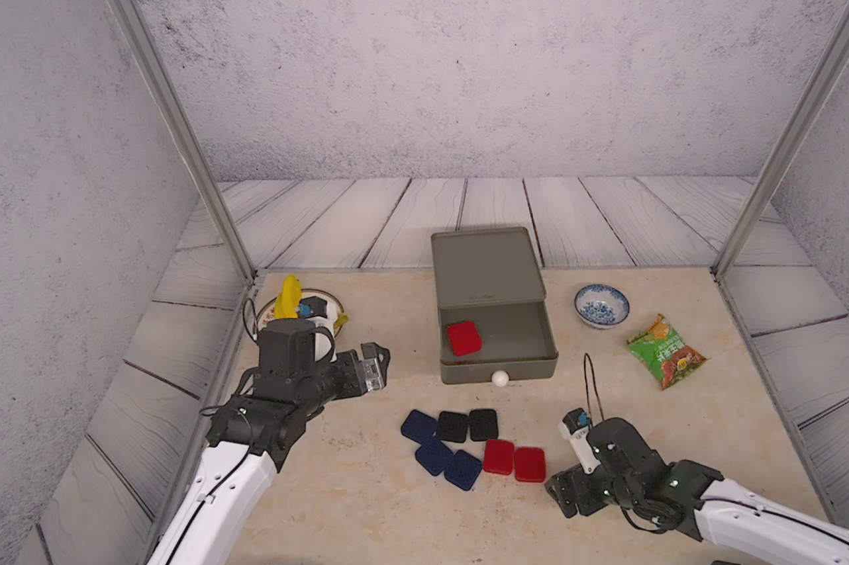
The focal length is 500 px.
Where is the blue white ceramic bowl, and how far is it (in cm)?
(602, 307), 113.8 cm
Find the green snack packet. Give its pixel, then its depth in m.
(661, 348), 1.012 m
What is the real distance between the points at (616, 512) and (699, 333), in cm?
46.6
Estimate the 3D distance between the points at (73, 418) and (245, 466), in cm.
40.2
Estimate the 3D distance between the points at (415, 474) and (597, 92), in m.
0.78
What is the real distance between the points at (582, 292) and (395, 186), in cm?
47.9
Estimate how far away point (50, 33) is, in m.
0.68
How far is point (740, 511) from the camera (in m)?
0.54
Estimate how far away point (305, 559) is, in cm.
81.6
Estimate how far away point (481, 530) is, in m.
0.84
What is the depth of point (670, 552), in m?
0.82
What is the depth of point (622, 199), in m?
1.12
